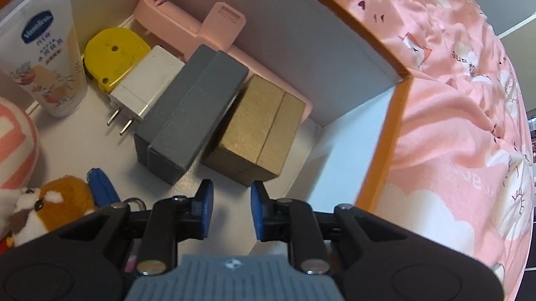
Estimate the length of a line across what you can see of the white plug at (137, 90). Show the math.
Real span ~ 5.7 cm
Edge pixels: (120, 113), (168, 52)
Span in pixels = sqrt((168 - 120)**2 + (113 - 52)**2) = 78 px
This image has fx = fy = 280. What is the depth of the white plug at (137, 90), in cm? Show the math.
Depth = focal length * real span / span in pixels = 280 * 5.7 / 78 = 20.5 cm
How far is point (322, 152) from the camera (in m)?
0.22
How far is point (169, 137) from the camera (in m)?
0.14
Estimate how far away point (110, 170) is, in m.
0.19
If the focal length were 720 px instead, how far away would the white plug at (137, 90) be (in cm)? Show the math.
Depth = focal length * real span / span in pixels = 720 * 5.7 / 78 = 52.6 cm
